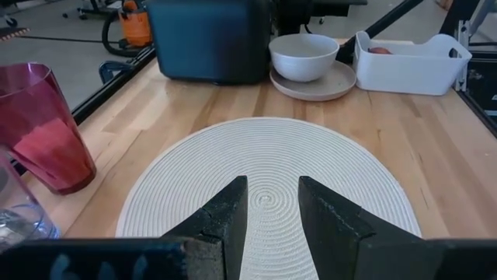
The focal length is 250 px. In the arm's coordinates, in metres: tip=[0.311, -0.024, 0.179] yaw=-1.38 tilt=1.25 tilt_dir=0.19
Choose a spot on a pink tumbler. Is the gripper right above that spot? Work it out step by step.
Pink tumbler: pixel (43, 127)
Going straight down, the gripper lands: below the image
Error right in the image ~ -0.244 m
Error up in the image ~ 0.155 m
Image right, in the arm's axes = (cos(yaw), sin(yaw)) = (cos(-1.38), sin(-1.38)) = (0.190, -0.982)
Image up, in the arm's axes = (-sin(yaw), cos(yaw)) = (0.982, 0.190)
Move = error right * image right + error up * image up = -0.244 * (0.190, -0.982) + 0.155 * (0.982, 0.190) = (0.106, 0.269) m
Target = tip + move = (0.311, -0.024) + (0.106, 0.269) = (0.417, 0.245) m
Distance to move = sqrt(0.106**2 + 0.269**2) = 0.289 m
Lined up (within 0.02 m)? 0.289 >= 0.02, so no
